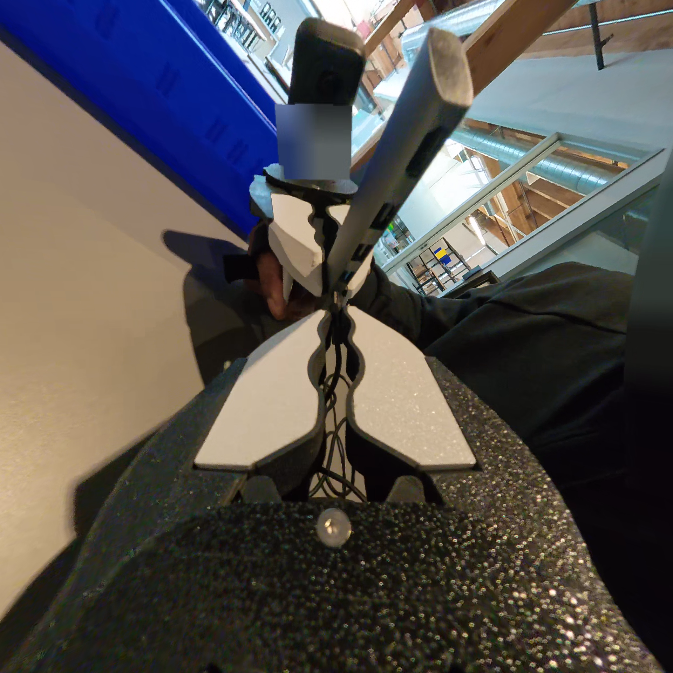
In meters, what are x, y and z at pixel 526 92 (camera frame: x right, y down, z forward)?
(2.092, -2.695, 3.112)

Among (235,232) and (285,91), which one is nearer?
(235,232)

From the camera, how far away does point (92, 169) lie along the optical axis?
0.671ft

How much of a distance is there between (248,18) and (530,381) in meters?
6.249

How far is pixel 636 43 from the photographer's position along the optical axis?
2.432 metres

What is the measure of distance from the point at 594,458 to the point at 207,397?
30.4 cm

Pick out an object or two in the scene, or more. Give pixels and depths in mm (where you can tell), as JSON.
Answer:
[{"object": "black housing", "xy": [327, 600], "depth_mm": 42}, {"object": "counter", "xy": [72, 255], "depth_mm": 157}, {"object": "grey hub", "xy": [397, 153], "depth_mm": 75}, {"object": "cable plug", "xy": [336, 327]}]

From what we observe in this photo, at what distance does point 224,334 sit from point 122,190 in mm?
135

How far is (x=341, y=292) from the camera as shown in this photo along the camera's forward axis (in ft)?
0.487

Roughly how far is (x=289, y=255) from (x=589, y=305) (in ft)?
1.176

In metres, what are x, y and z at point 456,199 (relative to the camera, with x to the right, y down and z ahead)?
(1.558, -1.767, 3.654)

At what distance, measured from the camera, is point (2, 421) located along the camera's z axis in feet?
0.336

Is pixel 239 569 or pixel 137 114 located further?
pixel 137 114

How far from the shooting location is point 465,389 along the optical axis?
0.085 metres

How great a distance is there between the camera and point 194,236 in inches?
10.07

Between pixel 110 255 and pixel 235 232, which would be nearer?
pixel 110 255

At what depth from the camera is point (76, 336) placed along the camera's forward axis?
0.137 meters

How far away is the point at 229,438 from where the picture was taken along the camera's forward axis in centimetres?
6.9
